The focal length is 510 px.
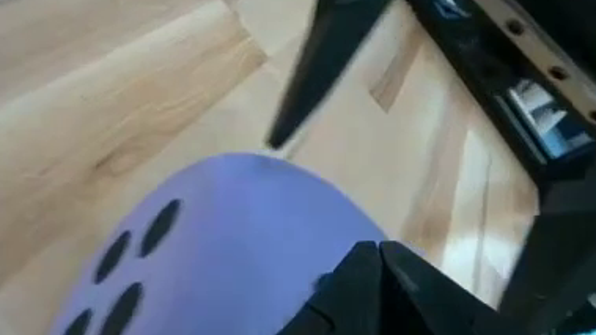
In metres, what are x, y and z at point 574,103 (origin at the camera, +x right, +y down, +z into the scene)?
(0.091, -0.021, 0.160)

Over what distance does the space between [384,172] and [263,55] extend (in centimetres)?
11.2

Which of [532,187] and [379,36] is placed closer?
[379,36]

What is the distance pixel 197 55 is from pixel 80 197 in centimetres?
10.5

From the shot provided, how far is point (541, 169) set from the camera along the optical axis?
59.3 cm

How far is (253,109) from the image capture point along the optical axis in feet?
0.886

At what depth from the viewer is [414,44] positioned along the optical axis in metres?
0.500

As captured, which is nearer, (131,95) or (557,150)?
(131,95)

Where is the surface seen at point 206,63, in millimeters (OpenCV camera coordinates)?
(-45, -52, 260)

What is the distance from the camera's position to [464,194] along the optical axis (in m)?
0.422

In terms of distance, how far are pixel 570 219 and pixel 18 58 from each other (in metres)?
0.196

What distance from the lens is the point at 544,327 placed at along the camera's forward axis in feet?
0.433

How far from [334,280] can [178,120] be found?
0.161 m

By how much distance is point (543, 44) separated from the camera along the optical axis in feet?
0.486

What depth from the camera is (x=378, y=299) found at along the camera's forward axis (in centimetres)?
7.7

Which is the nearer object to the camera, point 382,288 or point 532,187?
point 382,288

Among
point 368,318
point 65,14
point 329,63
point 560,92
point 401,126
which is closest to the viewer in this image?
point 368,318

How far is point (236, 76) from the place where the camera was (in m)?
0.273

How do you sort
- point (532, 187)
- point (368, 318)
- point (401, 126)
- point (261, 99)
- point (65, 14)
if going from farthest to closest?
point (532, 187), point (401, 126), point (261, 99), point (65, 14), point (368, 318)

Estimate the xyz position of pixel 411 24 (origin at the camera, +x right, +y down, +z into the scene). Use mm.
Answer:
(118, -148, 523)

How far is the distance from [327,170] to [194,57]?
0.315 ft

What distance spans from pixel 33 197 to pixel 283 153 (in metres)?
0.131

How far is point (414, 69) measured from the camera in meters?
0.470
